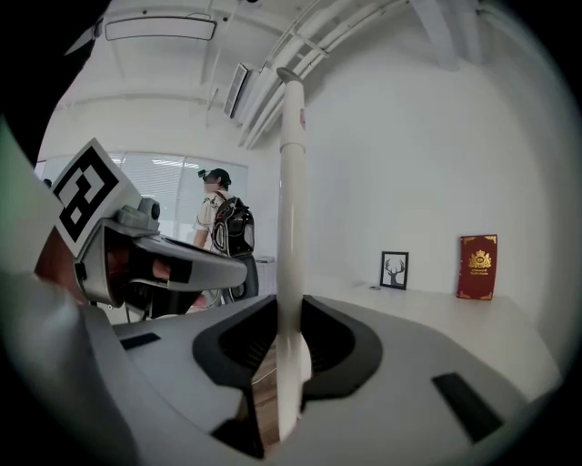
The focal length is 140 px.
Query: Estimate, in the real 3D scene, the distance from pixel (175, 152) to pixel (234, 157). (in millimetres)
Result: ~980 mm
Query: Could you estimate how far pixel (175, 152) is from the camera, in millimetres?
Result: ~1596 mm
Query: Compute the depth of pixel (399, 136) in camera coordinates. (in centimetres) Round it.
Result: ~59 cm
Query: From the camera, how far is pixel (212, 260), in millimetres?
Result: ~104 mm
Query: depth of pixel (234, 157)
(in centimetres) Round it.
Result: ~212 cm
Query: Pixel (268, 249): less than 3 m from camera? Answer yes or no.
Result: Yes
